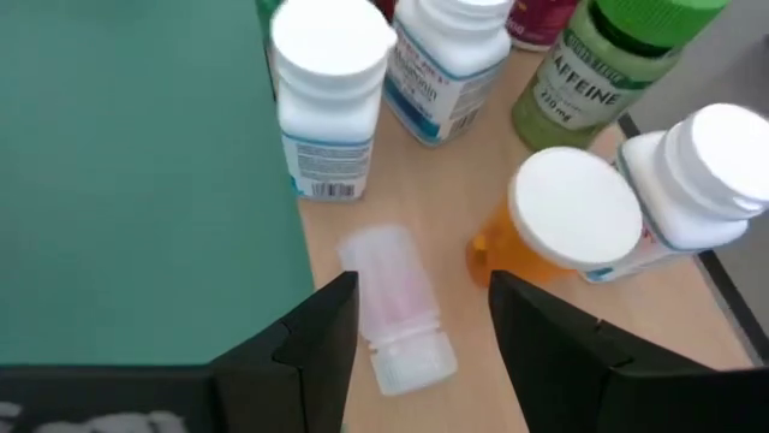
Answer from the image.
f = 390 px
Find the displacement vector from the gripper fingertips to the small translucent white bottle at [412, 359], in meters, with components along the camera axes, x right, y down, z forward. (0.001, 0.041, 0.055)
